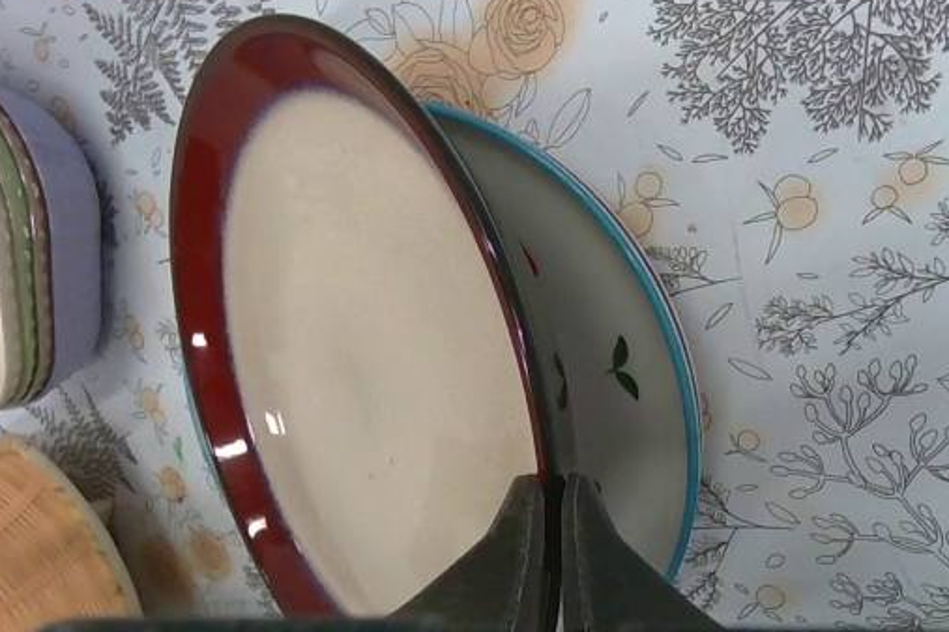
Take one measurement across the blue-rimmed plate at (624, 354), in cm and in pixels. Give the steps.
True span ~ 13.2 cm
Edges: (527, 144), (682, 553)
Apparent span = sqrt((682 - 527)**2 + (553 - 144)**2) = 437 px
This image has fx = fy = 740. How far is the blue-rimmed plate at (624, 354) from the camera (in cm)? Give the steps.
Depth = focal length * true span / apparent span = 740 * 13.2 / 437 = 22.4 cm
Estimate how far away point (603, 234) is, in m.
0.213
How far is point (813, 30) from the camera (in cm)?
18.9
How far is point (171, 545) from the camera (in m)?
0.379
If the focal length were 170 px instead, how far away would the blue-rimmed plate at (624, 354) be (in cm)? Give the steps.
Depth = focal length * true span / apparent span = 170 * 13.2 / 437 = 5.1 cm
